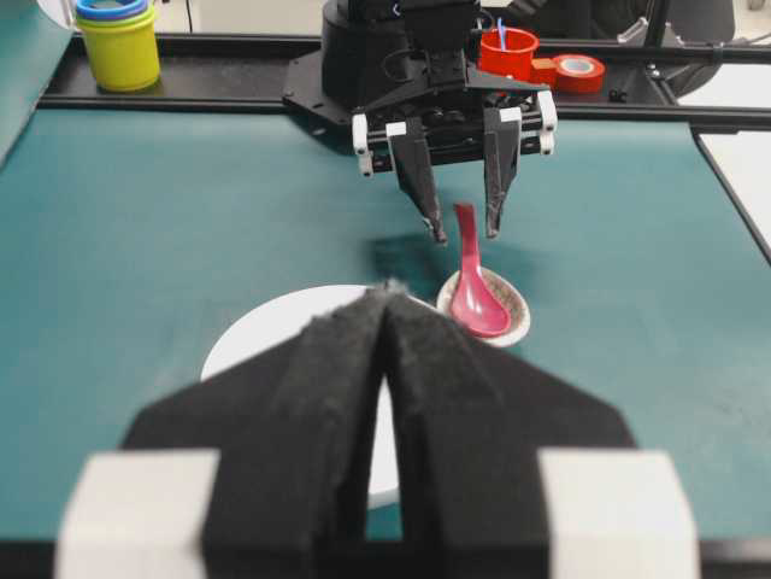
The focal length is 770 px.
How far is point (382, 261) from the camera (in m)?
0.573
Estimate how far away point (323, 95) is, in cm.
74.7
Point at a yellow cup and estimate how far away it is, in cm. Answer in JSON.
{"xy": [122, 50], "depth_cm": 74.9}
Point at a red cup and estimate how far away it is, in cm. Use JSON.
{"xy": [508, 51], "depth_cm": 76.9}
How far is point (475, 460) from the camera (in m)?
0.064
